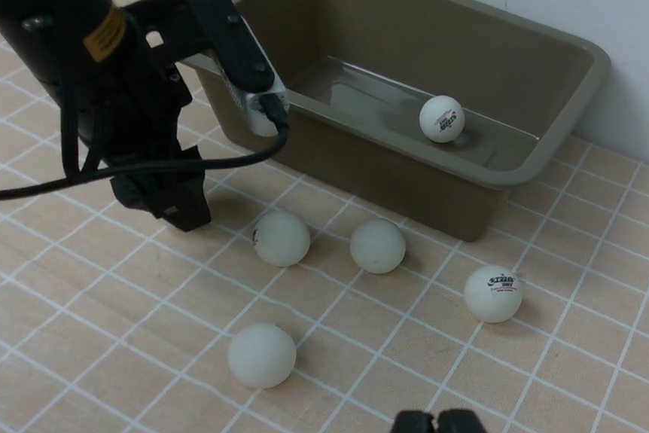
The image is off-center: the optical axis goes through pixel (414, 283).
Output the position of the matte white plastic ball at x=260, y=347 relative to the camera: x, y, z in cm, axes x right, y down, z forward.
-9.1, 3.8, 40.2

